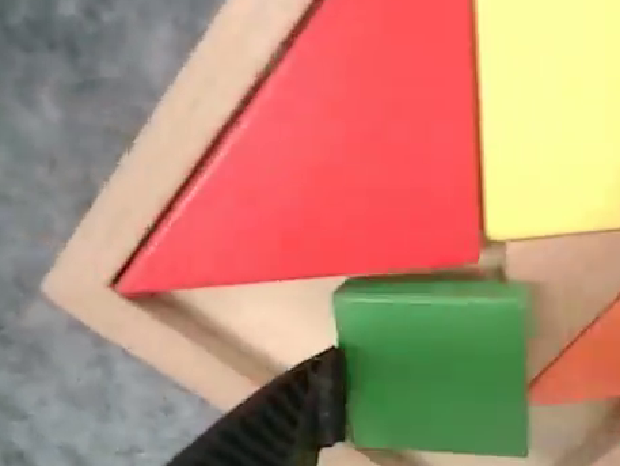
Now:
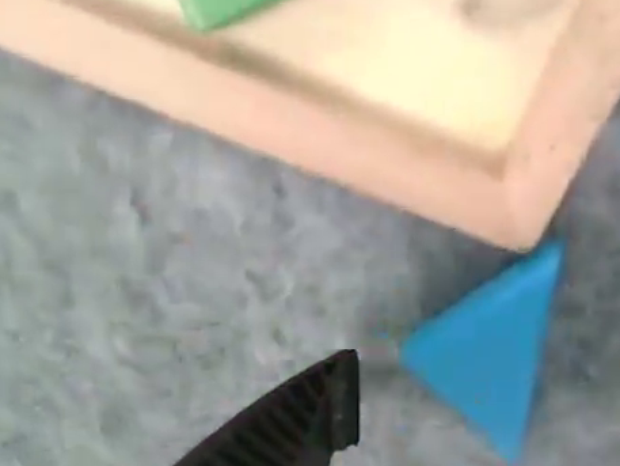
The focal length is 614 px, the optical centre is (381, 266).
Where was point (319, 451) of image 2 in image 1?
on the gripper
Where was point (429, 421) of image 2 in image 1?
out of view
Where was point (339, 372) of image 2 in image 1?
on the gripper
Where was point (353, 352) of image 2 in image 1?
on the gripper
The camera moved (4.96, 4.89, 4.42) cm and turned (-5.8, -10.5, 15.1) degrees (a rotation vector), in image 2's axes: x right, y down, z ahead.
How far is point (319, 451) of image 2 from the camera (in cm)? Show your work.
Match in image 1: it moves with the camera, so can't triangulate
Estimated depth ≈ 10.7 cm
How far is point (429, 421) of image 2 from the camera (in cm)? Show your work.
Match in image 1: out of view, so can't triangulate
Estimated depth ≈ 13.8 cm
